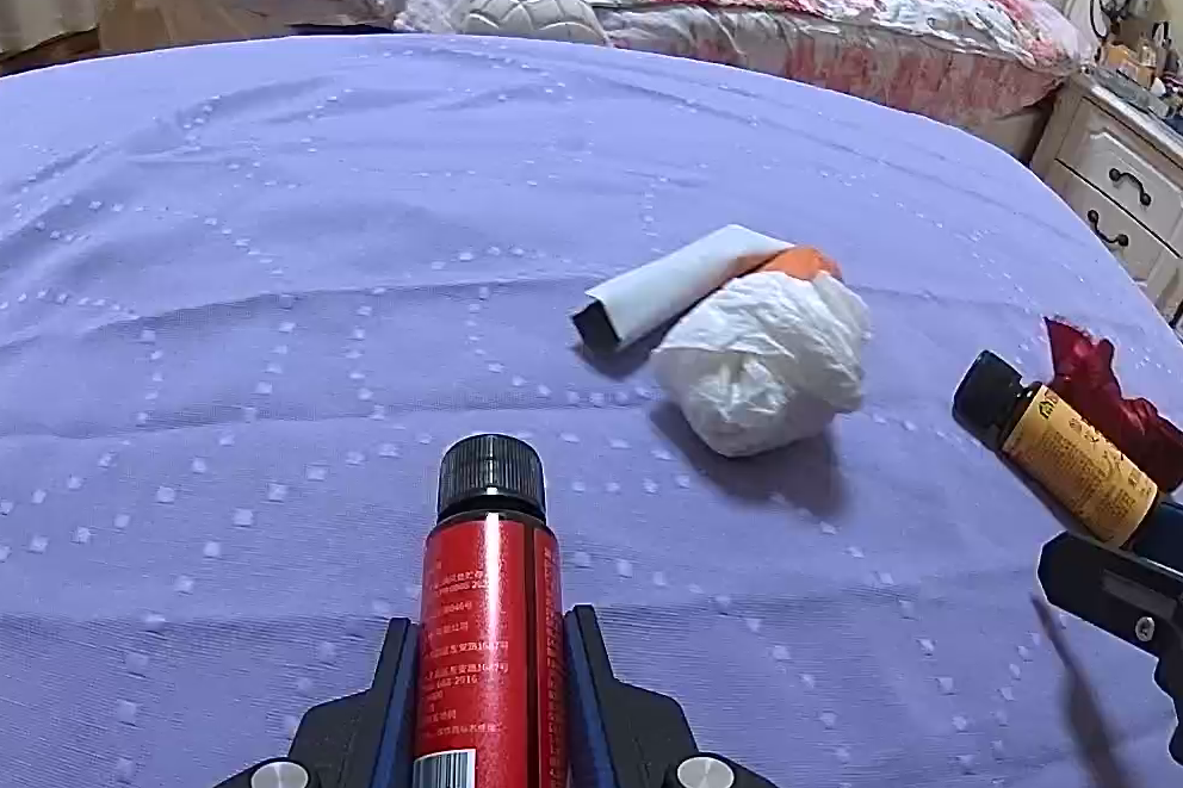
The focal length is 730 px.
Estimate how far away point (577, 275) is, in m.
0.205
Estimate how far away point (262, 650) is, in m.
0.126
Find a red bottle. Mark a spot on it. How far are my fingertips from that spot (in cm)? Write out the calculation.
Where the fingertips would meet: pixel (489, 649), depth ≈ 13.1 cm
Red bottle: pixel (490, 670), depth ≈ 10.3 cm
Ahead = object depth - fingertip depth = 10.3 - 13.1 = -2.8 cm
Right of the fingertips ≈ 0.0 cm
Down from the fingertips ≈ -0.4 cm
Total distance = √(ahead² + right² + down²) = √((-2.8)² + 0.0² + (-0.4)²) = 2.8 cm
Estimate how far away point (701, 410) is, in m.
0.155
